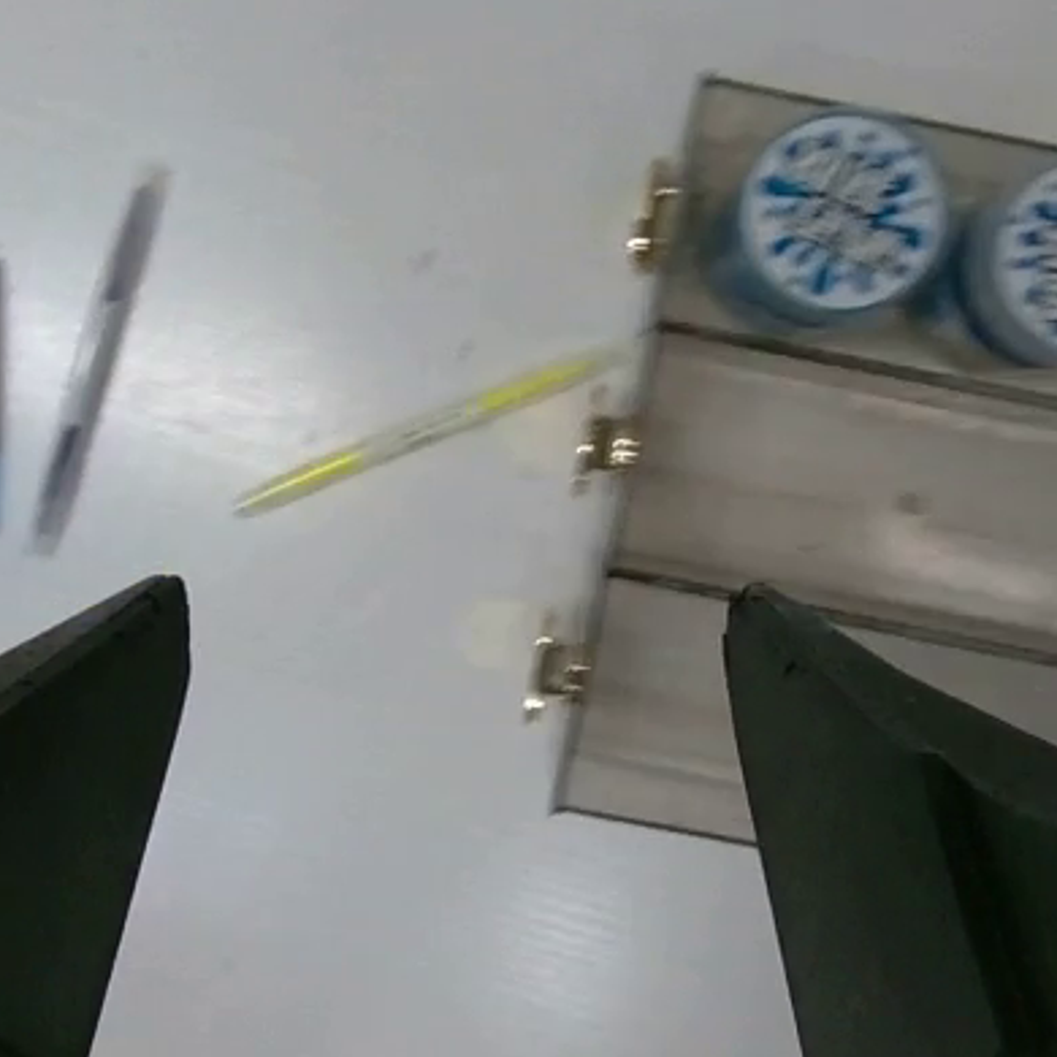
Q: To pick up the round blue-white tape roll seen at <841, 218>, how wide is it across? No need to be exact.
A: 0.06m
Q: What's the distance to the silver pen from the camera position? No need to be exact.
A: 0.40m
Q: What distance separates the round blue-white tape roll seen at <841, 218> from the silver pen seen at <112, 299>? No need to be exact.
A: 0.26m
